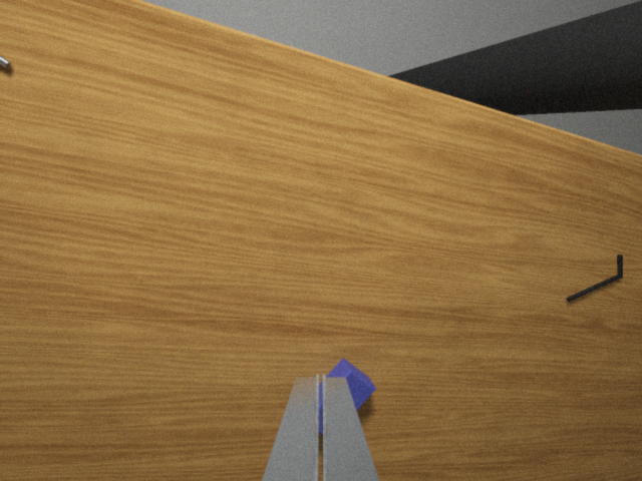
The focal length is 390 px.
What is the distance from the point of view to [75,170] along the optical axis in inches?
7.31

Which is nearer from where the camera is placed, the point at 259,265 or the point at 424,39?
the point at 259,265

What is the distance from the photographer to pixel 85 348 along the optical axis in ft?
0.683

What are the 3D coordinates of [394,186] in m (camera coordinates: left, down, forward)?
(-0.044, -0.032, 0.235)

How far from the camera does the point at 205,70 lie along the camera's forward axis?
19.0cm

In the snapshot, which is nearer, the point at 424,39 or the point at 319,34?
the point at 319,34

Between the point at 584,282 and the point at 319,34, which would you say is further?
the point at 319,34

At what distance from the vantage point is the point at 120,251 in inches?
7.90

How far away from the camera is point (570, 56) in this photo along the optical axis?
0.365 metres

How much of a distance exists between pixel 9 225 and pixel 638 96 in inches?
17.77

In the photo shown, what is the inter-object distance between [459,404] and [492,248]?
12.4 centimetres

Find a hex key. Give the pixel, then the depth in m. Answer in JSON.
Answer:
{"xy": [603, 283], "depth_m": 0.304}

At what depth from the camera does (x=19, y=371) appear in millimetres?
202

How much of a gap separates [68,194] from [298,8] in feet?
2.521

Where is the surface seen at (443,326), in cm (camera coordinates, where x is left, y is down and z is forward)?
(-8.6, 6.0, 27.3)

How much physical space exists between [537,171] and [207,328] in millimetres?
234

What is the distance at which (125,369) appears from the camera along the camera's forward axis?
217 millimetres

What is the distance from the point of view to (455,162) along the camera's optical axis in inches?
9.56
